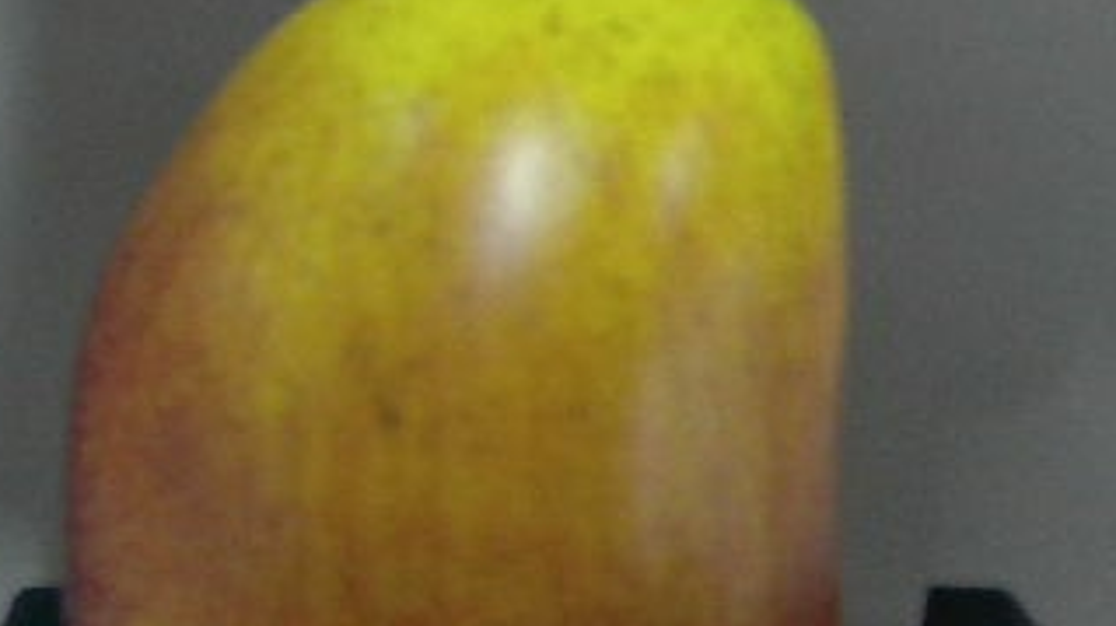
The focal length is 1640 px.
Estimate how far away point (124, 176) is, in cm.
17.0
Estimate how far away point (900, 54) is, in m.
0.165
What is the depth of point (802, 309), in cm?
12.8
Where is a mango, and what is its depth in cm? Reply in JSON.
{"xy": [481, 480], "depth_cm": 11.8}
